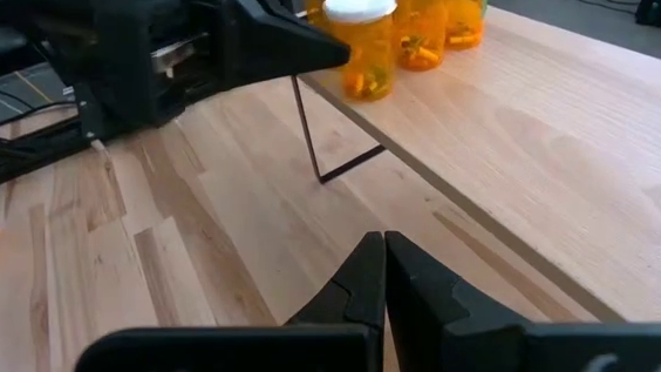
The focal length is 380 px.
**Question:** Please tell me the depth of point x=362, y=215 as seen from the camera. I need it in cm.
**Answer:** I'd say 39.0 centimeters.

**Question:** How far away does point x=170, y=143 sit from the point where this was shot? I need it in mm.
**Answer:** Roughly 534 millimeters.

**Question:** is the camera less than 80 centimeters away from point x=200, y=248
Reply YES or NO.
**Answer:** YES

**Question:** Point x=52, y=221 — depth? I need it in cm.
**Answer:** Maybe 46.0 centimeters.

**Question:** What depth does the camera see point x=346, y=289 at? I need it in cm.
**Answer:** About 7.0 centimeters from the camera.

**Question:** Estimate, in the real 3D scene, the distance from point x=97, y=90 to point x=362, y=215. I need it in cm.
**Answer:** Around 45.5 centimeters.

